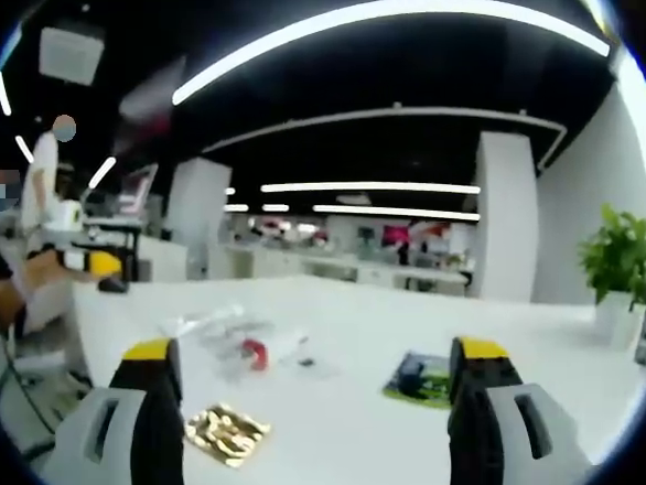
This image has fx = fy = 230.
What distance separates pixel (x=437, y=374) from the camera? 0.28 m
How much more distant than pixel (x=190, y=312) is pixel (x=179, y=159)? 3.83 m
What's the length of the vector from pixel (x=503, y=265) to pixel (x=508, y=299)? 0.42 m
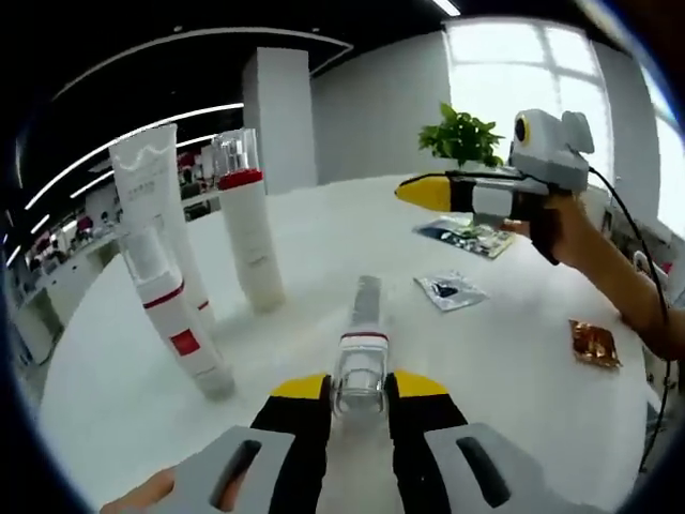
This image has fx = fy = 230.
What distance separates the potted plant at (x=462, y=134) from the camera? 0.70 m
How much more distant than the tall red-collared bottle at (x=249, y=241) is pixel (x=196, y=187)? 2.85 m
What's the length of the vector from the pump bottle at (x=177, y=327) to the white round table at (x=321, y=268)? 0.20 m
